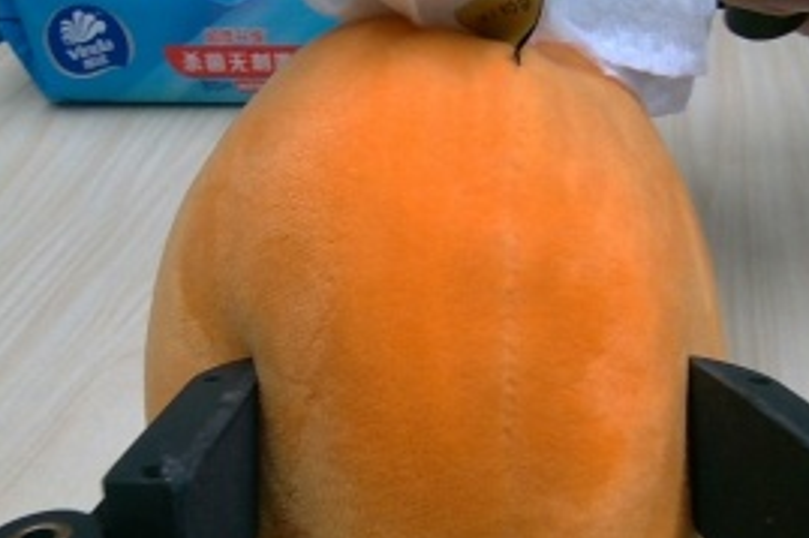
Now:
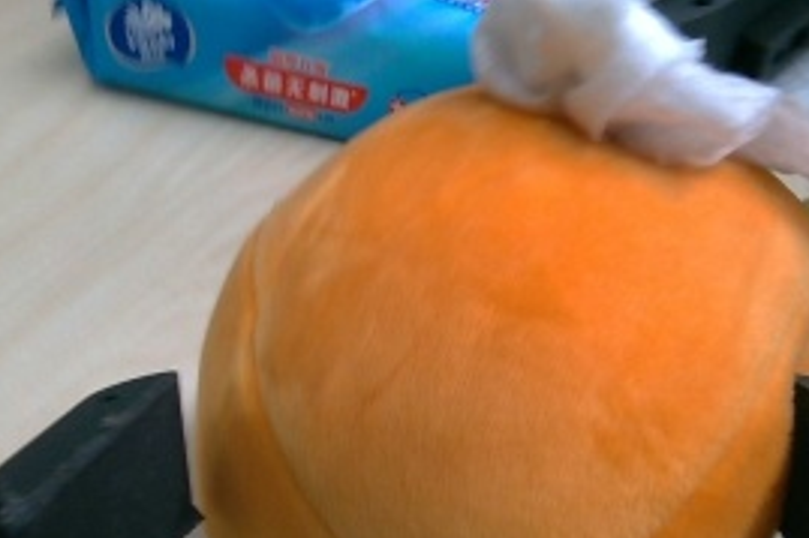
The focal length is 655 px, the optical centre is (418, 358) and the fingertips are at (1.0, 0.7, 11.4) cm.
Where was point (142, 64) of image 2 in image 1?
[88, 71]
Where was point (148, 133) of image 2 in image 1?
[110, 140]
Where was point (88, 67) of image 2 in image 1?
[39, 87]
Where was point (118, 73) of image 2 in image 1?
[68, 86]
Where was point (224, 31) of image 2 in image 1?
[155, 22]
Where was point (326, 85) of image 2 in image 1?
[267, 52]
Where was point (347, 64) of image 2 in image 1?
[282, 26]
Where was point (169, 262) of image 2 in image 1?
[149, 256]
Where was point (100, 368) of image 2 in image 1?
[98, 366]
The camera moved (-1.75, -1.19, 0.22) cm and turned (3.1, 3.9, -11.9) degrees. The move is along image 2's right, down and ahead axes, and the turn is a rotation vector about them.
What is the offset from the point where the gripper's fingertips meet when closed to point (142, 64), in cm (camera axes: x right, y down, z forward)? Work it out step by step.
In image 1: (88, 71)
Lens distortion: small
With the camera's turn undone = (88, 71) rotated by (-3.1, -3.9, 11.9) degrees = (104, 37)
Shift in x = 104 - 142 = -38 px
Pixels from centre = 104 - 418 = -314 px
Depth = (focal length × move right - pixels from centre × move ahead) / shift = (655 × (-1.75) - (-314) × 0.22) / (-38) = (-1146.25 - (-69.08)) / (-38) = -1077.17 / (-38) = 28.3 cm
Right of the camera ≈ -12.1 cm
Down from the camera ≈ -12.9 cm
Offset = (right, down, depth) - fingertips = (-12.1, -12.9, 28.3) - (1.0, 0.7, 11.4) = (-13.1, -13.6, 16.9) cm
Would the fingertips close on that exact spot? no
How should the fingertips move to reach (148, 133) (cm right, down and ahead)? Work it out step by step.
In image 1: (110, 140)
Lens distortion: small
With the camera's turn undone = (110, 140) rotated by (-3.1, -3.9, 11.9) degrees = (110, 108)
Shift in x = 110 - 148 = -38 px
Pixels from centre = 110 - 418 = -308 px
Depth = (focal length × move right - pixels from centre × move ahead) / shift = (655 × (-1.75) - (-308) × 0.22) / (-38) = (-1146.25 - (-67.76)) / (-38) = -1078.49 / (-38) = 28.4 cm
Right of the camera = (x - centre x) × depth / focal length = (148 - 418) × 28.4 / 655 = -11.7 cm
Down from the camera = (y - centre y) × depth / focal length = (133 - 358) × 28.4 / 655 = -9.8 cm
Offset = (right, down, depth) - fingertips = (-11.7, -9.8, 28.4) - (1.0, 0.7, 11.4) = (-12.7, -10.5, 17.0) cm
Would the fingertips close on that exact spot? no
